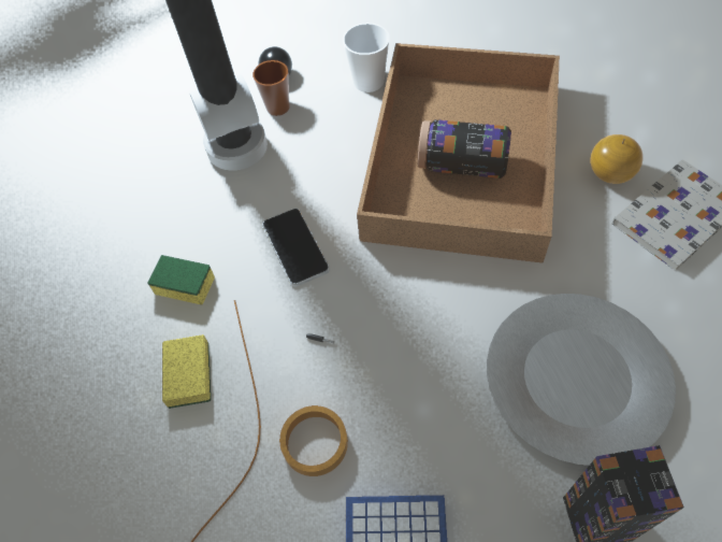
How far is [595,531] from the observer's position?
77.8 centimetres

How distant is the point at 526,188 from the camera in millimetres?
1160

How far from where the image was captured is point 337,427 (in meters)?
0.953

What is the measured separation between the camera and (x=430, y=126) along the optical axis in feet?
3.734

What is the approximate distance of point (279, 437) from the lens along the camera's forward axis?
3.066 ft

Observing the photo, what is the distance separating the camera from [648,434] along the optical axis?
3.005 ft

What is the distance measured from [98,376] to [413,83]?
77.5 centimetres

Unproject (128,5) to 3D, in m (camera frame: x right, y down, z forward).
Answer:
(-0.511, -0.582, 1.489)

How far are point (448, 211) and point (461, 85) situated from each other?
301 mm

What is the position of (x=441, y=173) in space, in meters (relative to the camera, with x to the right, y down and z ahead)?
(0.141, -0.171, 1.188)

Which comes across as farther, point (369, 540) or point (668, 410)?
point (668, 410)

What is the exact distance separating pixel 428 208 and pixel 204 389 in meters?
0.472

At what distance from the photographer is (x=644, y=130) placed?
3.990ft

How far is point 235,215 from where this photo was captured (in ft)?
3.837

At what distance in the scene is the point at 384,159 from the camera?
1212mm

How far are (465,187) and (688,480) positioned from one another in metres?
0.561

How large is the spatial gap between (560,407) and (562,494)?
0.392ft

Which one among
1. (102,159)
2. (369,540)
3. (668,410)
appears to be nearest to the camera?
(369,540)

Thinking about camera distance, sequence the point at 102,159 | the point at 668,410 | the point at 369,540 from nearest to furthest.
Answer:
the point at 369,540 < the point at 668,410 < the point at 102,159

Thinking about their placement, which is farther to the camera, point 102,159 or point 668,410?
point 102,159

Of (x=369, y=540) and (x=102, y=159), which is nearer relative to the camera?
(x=369, y=540)

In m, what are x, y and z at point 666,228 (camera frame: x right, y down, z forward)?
(0.490, -0.068, 1.084)

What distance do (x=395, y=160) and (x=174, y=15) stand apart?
436mm
